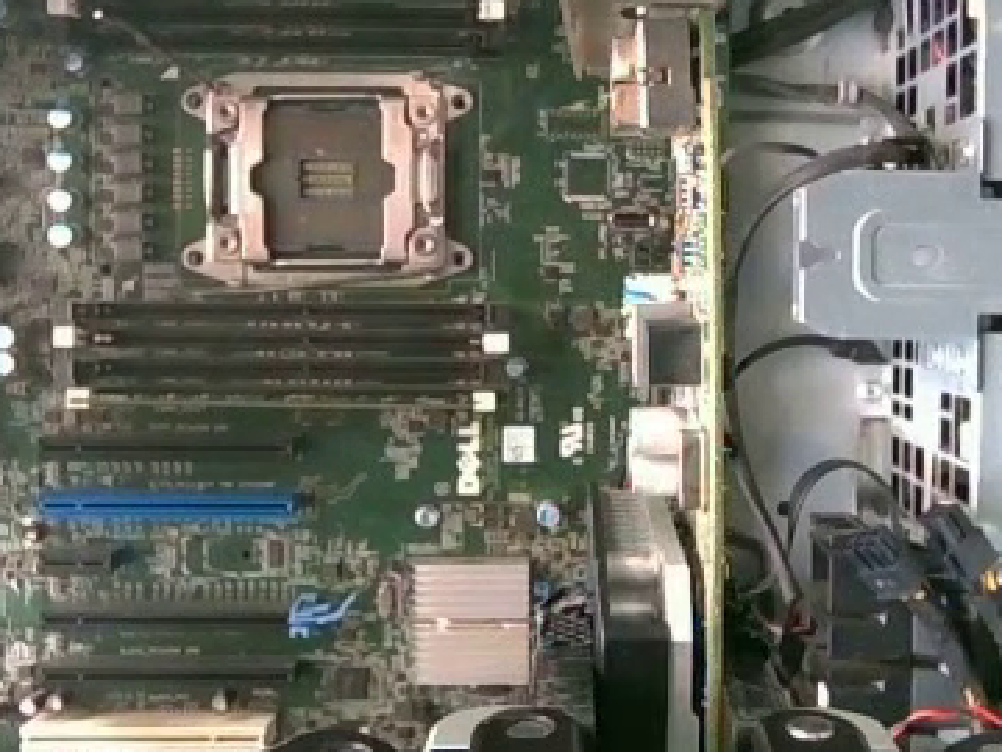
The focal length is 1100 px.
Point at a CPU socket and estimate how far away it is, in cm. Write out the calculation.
Pixel: (321, 171)
Endpoints: (204, 181), (443, 181)
Size in the image = 443 − 204 = 239 px
Real size ≈ 8.4 cm
Distance from the camera = focal length × real size / size in the image = 1100 × 8.4 / 239 = 38.7 cm
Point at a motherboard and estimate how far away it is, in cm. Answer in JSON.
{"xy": [285, 235], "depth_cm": 38.9}
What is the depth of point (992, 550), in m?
0.31
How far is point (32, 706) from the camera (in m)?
0.38
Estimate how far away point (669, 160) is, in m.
0.40
